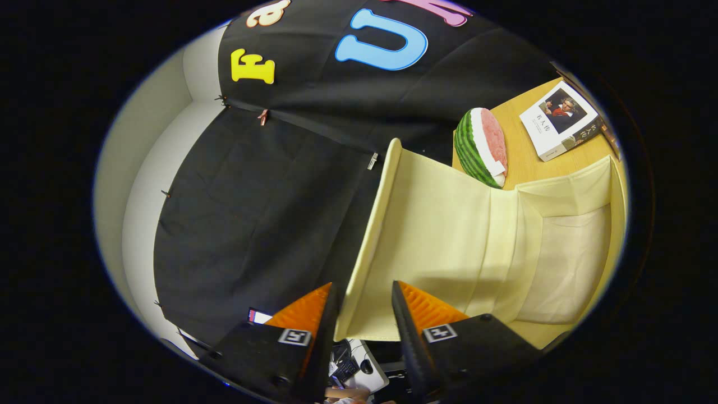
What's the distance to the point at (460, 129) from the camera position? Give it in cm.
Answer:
Close to 50.3 cm.
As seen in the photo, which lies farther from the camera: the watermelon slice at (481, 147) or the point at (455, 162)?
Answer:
That would be the point at (455, 162).
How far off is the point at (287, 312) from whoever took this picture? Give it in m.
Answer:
Somewhere near 0.090 m.
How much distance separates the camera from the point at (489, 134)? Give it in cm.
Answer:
I'd say 37.8 cm.
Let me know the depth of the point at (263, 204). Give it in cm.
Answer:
It's 84.1 cm away.
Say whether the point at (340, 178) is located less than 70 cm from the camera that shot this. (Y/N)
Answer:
N
